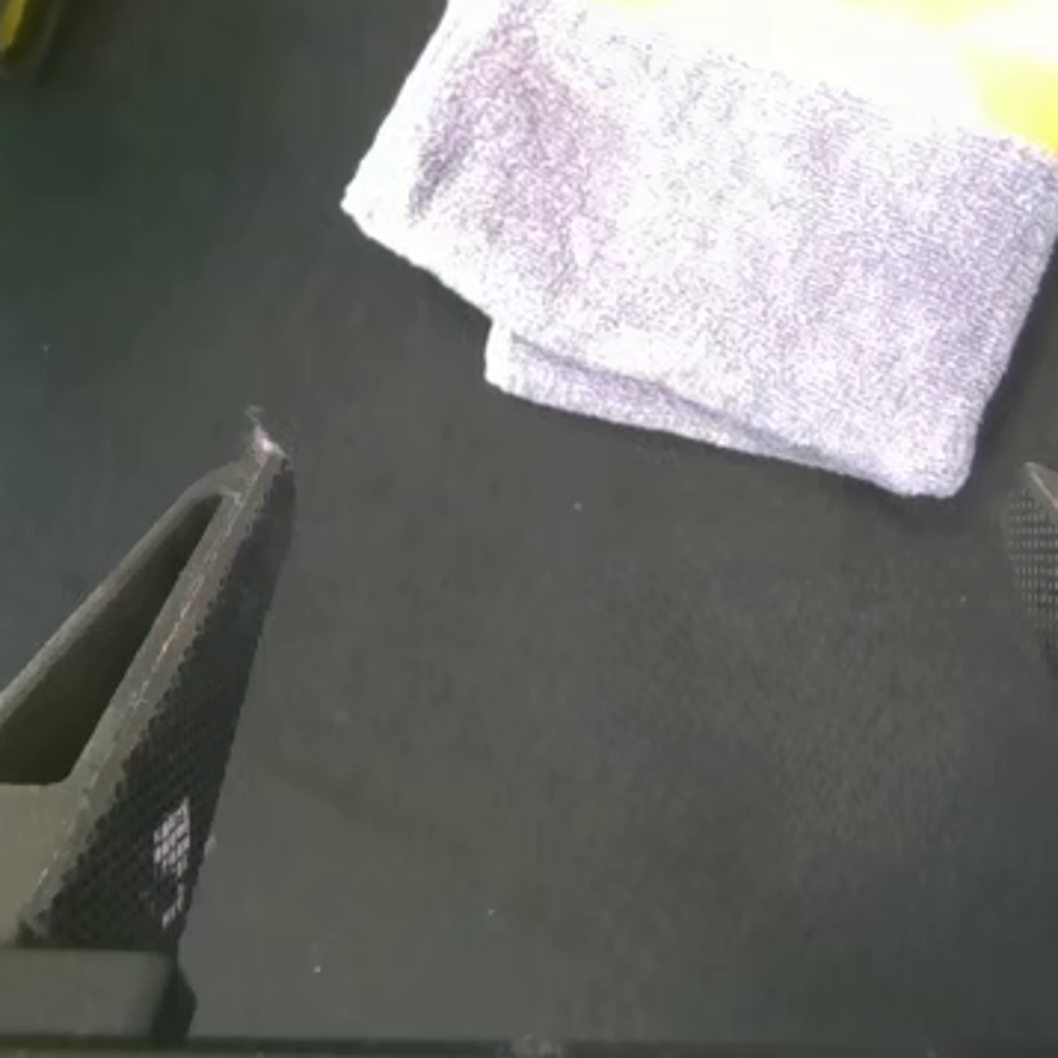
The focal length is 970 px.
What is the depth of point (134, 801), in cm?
8.4
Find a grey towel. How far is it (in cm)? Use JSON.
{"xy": [748, 214], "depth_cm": 24.4}
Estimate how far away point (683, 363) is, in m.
0.245
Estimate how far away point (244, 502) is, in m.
0.114
